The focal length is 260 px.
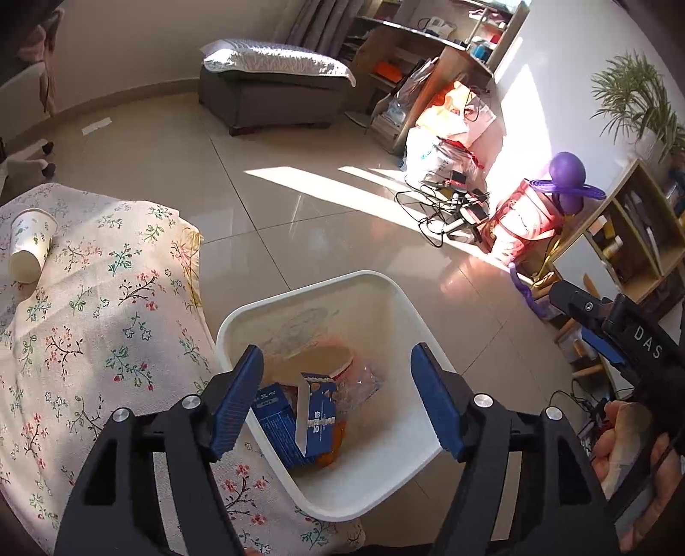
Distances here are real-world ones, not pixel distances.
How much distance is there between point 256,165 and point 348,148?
49.8 cm

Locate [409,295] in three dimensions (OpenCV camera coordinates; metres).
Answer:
(0.196, 0.033, 0.695)

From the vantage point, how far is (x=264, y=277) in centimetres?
57.8

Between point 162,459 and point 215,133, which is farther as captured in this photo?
point 215,133

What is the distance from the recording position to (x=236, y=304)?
0.52m

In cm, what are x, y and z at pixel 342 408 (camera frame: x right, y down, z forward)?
(0.7, 18.3, 35.8)

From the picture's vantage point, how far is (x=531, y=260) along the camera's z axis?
1.01 m

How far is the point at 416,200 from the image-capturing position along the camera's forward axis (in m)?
1.03

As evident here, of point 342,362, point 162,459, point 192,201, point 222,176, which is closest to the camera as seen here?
point 162,459

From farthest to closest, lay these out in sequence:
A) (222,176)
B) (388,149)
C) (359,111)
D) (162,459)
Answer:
1. (359,111)
2. (388,149)
3. (222,176)
4. (162,459)

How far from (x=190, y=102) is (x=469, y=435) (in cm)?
164.6

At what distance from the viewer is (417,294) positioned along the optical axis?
2.328 feet

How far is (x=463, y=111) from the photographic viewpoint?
2.956 ft

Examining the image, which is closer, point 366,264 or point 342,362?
point 342,362

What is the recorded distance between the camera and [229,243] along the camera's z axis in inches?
23.52

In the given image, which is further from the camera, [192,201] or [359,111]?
[359,111]

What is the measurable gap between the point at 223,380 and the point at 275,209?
68.9cm

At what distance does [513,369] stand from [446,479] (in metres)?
0.43

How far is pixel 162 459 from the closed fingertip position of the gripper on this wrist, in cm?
16.2

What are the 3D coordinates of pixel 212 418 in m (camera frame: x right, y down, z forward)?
(-0.037, 0.040, 0.065)

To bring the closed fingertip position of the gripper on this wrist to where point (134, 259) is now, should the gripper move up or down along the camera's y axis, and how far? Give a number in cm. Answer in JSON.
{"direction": "up", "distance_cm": 5.9}

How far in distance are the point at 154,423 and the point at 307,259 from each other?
599 millimetres

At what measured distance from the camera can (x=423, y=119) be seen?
1.04m

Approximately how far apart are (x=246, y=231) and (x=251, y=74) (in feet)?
2.12

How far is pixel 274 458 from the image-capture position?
0.17 meters

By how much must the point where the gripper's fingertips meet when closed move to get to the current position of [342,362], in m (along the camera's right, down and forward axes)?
(0.008, 0.086, 0.262)

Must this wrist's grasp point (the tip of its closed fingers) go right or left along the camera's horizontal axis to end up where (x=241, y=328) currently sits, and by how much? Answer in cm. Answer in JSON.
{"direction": "left", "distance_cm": 9.0}
